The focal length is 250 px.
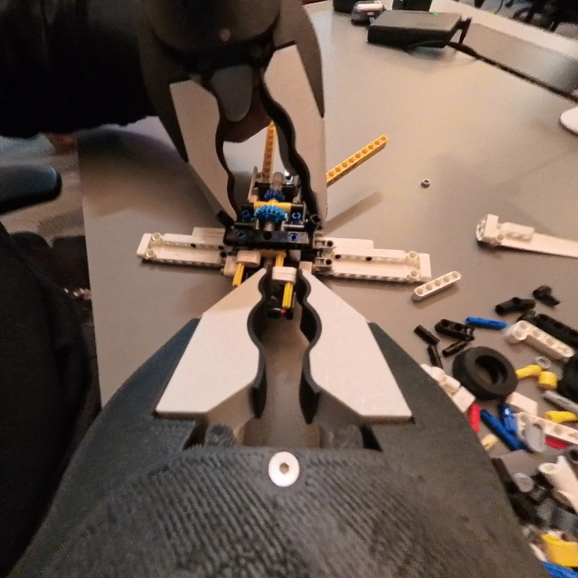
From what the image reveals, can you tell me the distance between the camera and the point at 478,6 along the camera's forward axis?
138.5cm

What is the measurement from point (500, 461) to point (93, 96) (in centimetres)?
41.4

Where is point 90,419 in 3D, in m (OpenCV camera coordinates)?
(-0.176, 0.116, 0.220)

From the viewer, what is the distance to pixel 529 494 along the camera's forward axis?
0.12m

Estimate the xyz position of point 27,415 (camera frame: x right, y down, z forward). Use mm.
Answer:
(-193, 94, 182)

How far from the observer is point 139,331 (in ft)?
0.60

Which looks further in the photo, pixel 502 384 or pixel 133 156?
pixel 133 156

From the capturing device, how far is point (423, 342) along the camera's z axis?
0.569 ft

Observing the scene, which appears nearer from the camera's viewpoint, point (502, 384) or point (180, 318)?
point (502, 384)

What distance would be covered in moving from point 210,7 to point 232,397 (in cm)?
19.3

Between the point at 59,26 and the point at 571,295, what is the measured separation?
447mm

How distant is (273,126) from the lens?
236 mm

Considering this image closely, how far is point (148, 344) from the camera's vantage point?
0.583 feet

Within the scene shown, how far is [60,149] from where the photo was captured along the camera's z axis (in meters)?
1.51

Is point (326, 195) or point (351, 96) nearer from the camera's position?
point (326, 195)

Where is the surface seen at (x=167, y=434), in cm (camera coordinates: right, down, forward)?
(-2.9, 3.4, 5.8)

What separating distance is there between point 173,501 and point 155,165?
0.32 meters

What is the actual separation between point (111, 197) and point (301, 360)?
0.25 meters

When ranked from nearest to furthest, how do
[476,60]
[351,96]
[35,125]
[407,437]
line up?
[407,437]
[35,125]
[351,96]
[476,60]

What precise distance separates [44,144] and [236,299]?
2.27 m

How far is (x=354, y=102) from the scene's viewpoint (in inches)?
13.55

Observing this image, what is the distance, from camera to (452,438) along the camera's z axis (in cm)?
5.9

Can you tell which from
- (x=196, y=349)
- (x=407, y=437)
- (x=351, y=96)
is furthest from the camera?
(x=351, y=96)
